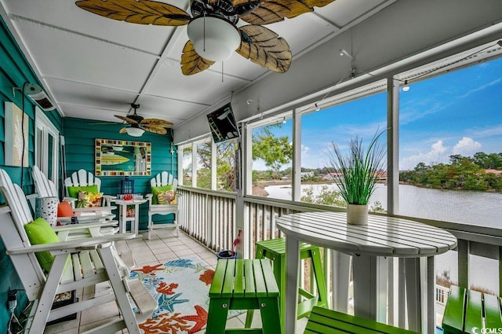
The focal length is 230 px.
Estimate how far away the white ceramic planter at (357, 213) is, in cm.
132.0
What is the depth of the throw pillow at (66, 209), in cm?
276.8
